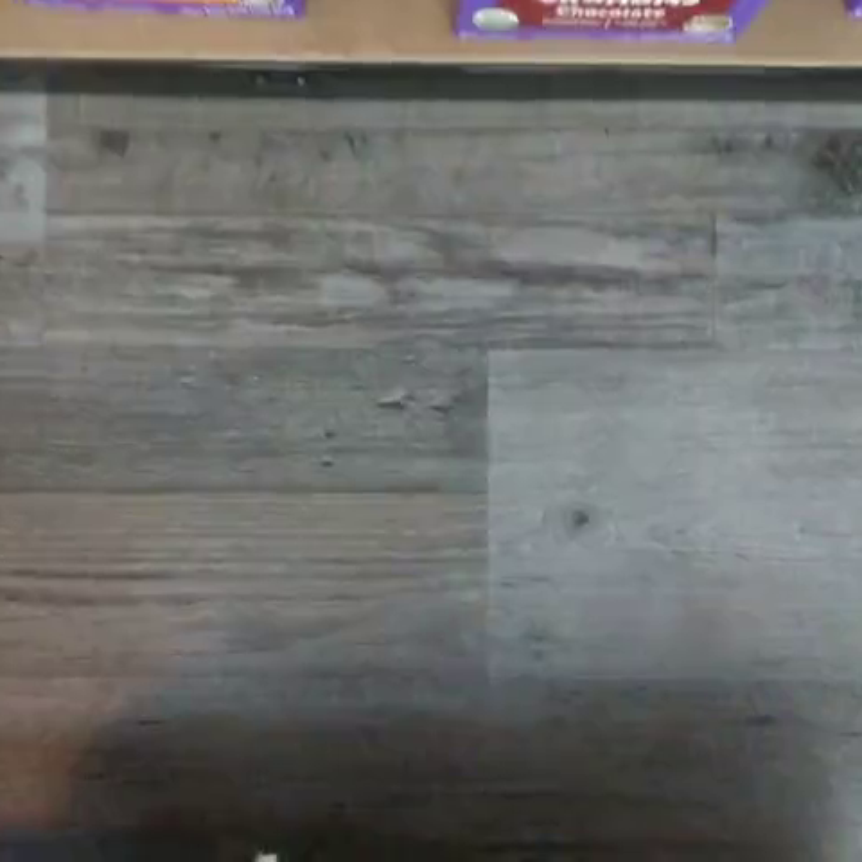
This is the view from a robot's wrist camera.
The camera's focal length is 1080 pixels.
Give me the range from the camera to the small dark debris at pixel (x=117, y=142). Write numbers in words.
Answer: Sixty-one centimetres.
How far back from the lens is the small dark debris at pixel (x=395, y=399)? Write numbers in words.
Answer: Sixty-one centimetres.
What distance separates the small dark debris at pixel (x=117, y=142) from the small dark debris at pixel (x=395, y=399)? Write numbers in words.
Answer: Twenty-one centimetres.
